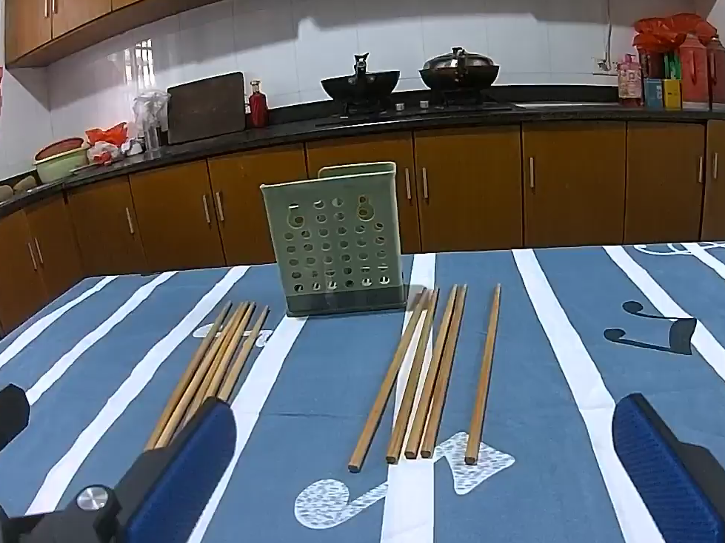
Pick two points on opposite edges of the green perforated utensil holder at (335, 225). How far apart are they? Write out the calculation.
True size ≈ 12.7 cm
Edges: (273, 244), (399, 234)
Size in pixels = sqrt((399 - 273)^2 + (244 - 234)^2) = 126 px
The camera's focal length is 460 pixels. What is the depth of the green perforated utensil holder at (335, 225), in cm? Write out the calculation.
Depth = focal length * true size / size in pixels = 460 * 12.7 / 126 = 46.4 cm
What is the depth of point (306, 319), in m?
0.465
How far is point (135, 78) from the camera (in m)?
1.838
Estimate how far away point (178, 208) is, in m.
1.542
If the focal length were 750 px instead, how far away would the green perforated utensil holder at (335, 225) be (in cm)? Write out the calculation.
Depth = focal length * true size / size in pixels = 750 * 12.7 / 126 = 75.6 cm
